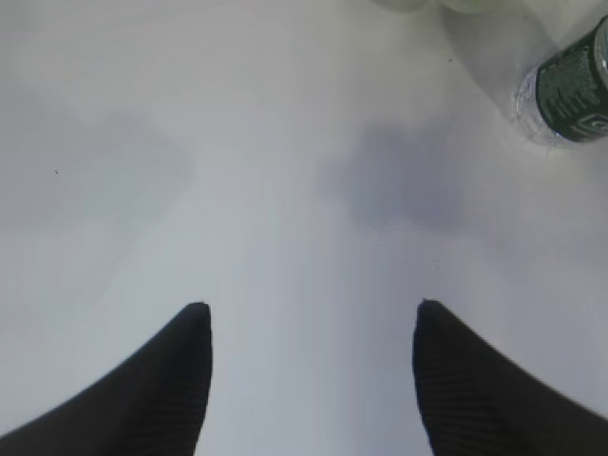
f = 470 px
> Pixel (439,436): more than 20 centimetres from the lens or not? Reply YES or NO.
NO
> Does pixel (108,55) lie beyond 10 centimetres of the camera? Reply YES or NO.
YES
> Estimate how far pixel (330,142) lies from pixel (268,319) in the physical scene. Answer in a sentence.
Taking depth into account, pixel (268,319) and pixel (330,142) are 11.2 centimetres apart.
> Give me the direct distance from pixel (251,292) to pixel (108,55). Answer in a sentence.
The direct distance between pixel (251,292) and pixel (108,55) works out to 16.3 centimetres.
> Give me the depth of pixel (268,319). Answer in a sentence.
The distance from the camera to pixel (268,319) is 27.6 centimetres.
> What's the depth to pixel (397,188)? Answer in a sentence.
The range from the camera to pixel (397,188) is 28.6 centimetres.
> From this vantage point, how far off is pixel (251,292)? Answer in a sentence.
Seen from the camera, pixel (251,292) lies at a depth of 27.6 centimetres.
